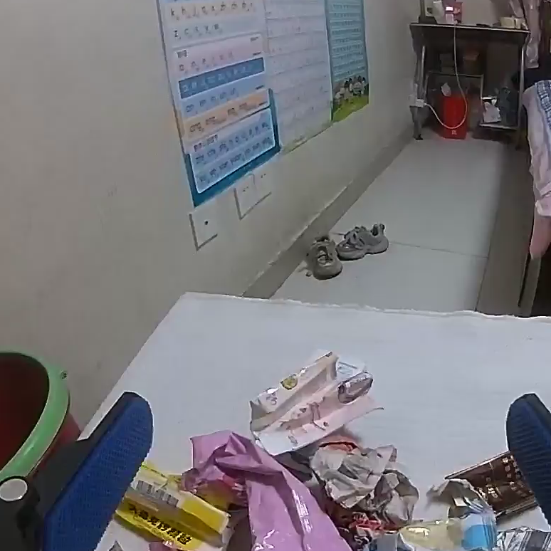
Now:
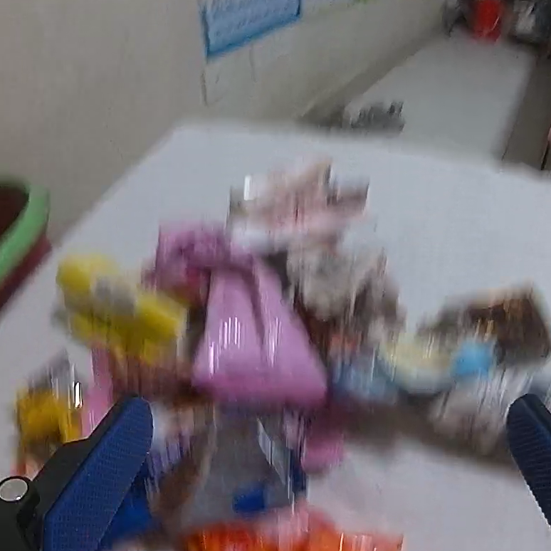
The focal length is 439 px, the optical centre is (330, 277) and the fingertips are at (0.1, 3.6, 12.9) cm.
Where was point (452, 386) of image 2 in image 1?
out of view
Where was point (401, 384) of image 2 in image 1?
out of view
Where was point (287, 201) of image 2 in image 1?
[302, 400]
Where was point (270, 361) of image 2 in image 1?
out of view
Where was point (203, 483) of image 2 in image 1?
out of view
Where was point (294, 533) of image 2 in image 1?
out of view
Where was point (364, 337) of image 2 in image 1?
[384, 517]
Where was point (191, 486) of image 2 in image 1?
out of view
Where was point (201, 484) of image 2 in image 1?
out of view
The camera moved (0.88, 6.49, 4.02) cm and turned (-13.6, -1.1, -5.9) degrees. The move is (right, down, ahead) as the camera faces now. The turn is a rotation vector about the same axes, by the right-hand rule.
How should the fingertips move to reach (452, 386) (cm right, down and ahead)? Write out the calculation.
In image 1: out of view, so can't triangulate
Estimated depth: about 21.4 cm
Right of the camera: about 6.3 cm
Down from the camera: about 5.6 cm
From the fingertips = (right, down, depth) - fingertips = (6.3, 5.6, 21.4) - (0.1, 3.6, 12.9) = (6.2, 2.0, 8.5) cm
Between the fingers? no
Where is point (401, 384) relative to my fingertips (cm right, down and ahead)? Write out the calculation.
In image 1: out of view, so can't triangulate
Estimated depth: about 21.5 cm
Right of the camera: about 3.6 cm
Down from the camera: about 5.4 cm
From the fingertips = (right, down, depth) - fingertips = (3.6, 5.4, 21.5) - (0.1, 3.6, 12.9) = (3.5, 1.8, 8.6) cm
Between the fingers? no
